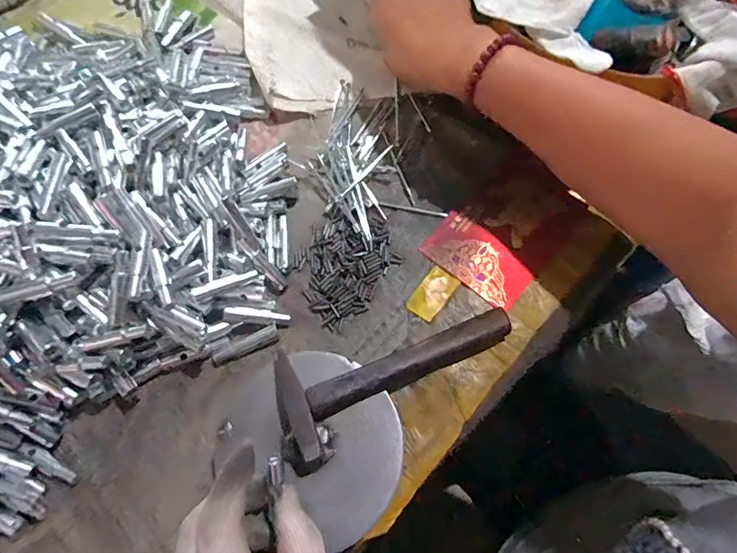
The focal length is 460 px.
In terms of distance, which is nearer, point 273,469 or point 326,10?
point 273,469

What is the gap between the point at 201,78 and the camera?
1.440 feet

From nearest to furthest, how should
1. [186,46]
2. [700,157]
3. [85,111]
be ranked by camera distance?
[700,157], [85,111], [186,46]

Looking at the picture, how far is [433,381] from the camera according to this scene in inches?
13.63

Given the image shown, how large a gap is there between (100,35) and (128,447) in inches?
16.26

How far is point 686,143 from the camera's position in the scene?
0.282 meters

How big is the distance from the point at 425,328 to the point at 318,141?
20.4cm

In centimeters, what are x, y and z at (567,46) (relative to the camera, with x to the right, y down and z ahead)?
(15.4, -17.8, 34.6)

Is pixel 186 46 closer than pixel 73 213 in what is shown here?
No

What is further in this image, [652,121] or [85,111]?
[85,111]

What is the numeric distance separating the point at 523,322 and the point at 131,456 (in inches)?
12.08

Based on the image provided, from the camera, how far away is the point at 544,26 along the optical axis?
0.353m

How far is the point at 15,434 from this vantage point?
1.055 feet

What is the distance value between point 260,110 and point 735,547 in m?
0.458

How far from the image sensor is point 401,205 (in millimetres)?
405

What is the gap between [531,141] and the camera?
1.129 feet

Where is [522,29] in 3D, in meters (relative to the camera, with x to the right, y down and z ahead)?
(0.126, -0.202, 0.364)

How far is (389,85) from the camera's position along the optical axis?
44.9 centimetres

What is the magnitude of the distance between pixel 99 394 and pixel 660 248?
1.331ft

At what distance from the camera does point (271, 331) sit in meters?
0.358

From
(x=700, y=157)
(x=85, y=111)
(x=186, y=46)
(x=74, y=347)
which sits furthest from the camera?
(x=186, y=46)

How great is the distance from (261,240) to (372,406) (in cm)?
16.1

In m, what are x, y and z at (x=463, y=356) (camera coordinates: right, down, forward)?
(0.071, 0.059, 0.346)
